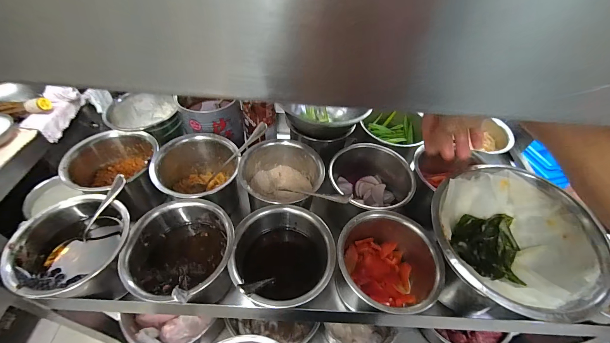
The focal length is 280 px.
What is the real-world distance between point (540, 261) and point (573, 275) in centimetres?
3.5

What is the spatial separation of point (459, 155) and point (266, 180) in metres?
0.284

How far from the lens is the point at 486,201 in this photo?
1.180 feet

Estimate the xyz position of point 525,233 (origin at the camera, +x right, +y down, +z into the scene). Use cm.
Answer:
(27.2, 7.7, 34.5)

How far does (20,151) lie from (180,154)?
103.9 cm

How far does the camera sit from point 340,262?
310 mm

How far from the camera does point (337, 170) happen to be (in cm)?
47.9

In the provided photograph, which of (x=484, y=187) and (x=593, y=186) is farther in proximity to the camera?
(x=484, y=187)

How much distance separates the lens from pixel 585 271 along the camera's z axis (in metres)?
0.280

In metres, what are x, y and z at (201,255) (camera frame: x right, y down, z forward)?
(-0.129, 0.105, 0.349)

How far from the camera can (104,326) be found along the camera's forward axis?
488 millimetres

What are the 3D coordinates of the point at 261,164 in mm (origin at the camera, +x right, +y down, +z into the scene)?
(-69, -11, 442)

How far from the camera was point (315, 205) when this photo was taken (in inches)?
18.70

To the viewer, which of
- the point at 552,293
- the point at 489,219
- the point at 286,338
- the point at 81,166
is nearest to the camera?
the point at 552,293

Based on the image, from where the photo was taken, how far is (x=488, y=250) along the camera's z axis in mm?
334

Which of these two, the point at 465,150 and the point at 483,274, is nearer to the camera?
the point at 483,274

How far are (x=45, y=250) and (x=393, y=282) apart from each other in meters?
0.427

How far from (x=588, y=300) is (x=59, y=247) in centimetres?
55.9

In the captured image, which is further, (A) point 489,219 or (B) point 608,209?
(A) point 489,219

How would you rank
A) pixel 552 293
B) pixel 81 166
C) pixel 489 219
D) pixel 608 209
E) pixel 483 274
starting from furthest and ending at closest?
pixel 81 166 → pixel 489 219 → pixel 483 274 → pixel 552 293 → pixel 608 209

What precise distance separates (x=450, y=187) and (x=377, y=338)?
40.7 centimetres

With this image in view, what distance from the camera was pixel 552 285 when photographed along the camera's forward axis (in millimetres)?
290

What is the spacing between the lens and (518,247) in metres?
0.340
